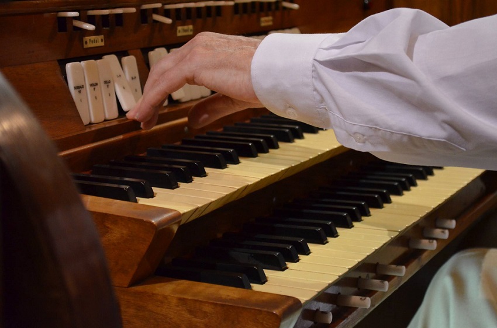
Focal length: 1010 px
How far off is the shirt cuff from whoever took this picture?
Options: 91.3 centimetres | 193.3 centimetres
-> 91.3 centimetres
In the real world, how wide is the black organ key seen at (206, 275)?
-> 1.0 centimetres.
